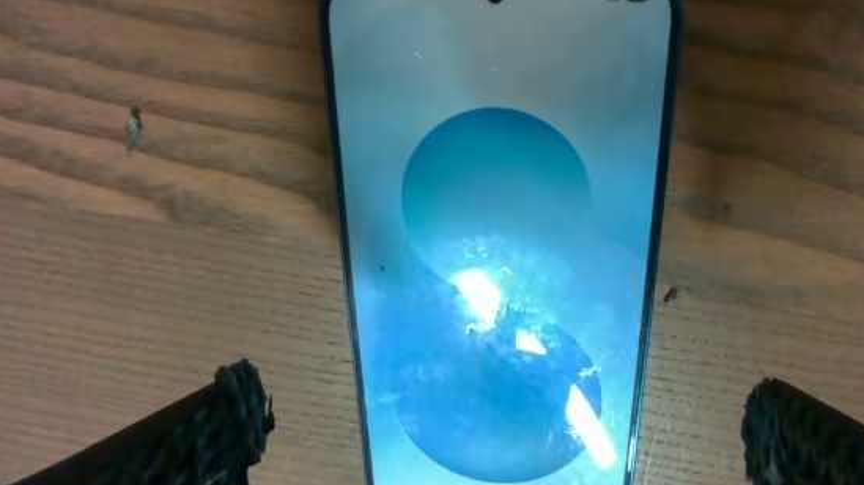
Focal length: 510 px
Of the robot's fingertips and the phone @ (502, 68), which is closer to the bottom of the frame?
the robot's fingertips
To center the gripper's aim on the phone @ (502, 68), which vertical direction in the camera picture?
up
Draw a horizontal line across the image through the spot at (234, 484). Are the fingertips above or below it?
above
